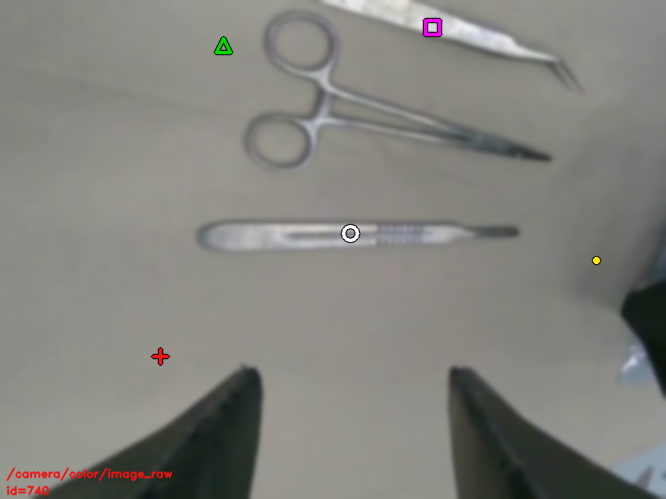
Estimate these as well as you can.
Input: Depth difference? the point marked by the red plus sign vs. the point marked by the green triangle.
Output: about 3.8 cm
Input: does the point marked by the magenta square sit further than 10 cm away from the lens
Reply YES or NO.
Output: YES
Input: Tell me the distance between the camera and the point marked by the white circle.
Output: about 26.5 cm
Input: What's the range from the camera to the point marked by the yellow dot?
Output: about 29.8 cm
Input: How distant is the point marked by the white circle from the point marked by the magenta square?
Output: about 8.5 cm
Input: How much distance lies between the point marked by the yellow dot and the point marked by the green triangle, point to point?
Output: about 19.2 cm
